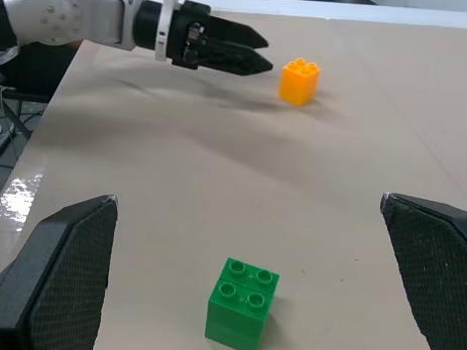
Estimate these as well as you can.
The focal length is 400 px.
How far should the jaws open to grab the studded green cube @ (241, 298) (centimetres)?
3.0

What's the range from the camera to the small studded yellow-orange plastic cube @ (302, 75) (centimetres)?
42.0

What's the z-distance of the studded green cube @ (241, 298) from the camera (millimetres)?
206

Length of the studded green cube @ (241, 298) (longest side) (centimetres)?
4.6

